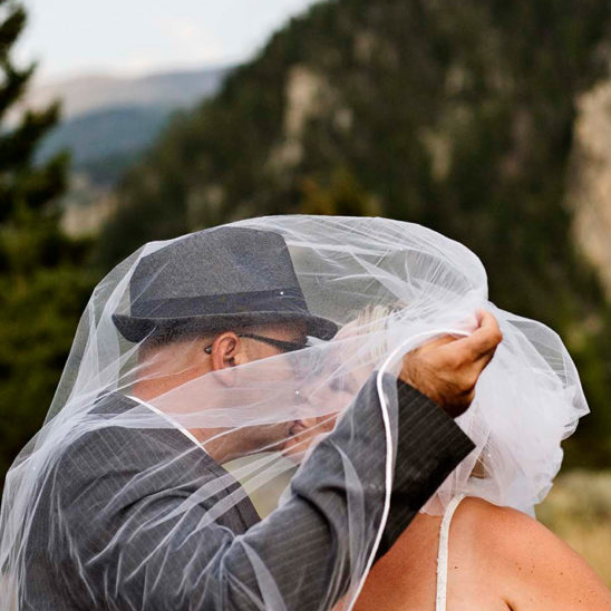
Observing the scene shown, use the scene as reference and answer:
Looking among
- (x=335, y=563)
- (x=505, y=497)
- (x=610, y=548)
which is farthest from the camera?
(x=610, y=548)

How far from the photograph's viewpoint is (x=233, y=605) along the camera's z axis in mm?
1885

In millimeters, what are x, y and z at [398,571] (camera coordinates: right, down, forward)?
(208, 595, 2495)

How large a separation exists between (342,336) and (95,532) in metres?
0.72

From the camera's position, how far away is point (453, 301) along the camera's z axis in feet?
7.72

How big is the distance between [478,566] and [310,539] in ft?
2.15

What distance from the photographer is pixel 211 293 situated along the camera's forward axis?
7.67ft

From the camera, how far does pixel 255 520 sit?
2300mm

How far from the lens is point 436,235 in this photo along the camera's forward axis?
267 cm

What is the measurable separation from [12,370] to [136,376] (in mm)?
9031

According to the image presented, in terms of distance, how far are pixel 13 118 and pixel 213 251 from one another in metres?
18.3

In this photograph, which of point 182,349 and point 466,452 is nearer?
point 466,452

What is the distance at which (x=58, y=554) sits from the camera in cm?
219

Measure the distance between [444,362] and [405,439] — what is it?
169 millimetres

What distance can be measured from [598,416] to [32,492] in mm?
28083

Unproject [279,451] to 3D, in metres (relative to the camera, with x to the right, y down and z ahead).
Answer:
(-0.06, 0.31, 2.39)

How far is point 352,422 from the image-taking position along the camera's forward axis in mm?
1988

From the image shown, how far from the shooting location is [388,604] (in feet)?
8.08

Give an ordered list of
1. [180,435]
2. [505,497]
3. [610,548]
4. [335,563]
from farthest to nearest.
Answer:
[610,548], [505,497], [180,435], [335,563]

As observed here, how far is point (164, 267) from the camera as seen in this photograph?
2.42m

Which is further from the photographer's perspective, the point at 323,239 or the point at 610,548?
the point at 610,548

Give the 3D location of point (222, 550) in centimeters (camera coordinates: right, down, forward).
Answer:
(-15, 43, 196)

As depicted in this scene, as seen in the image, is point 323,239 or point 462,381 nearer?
point 462,381
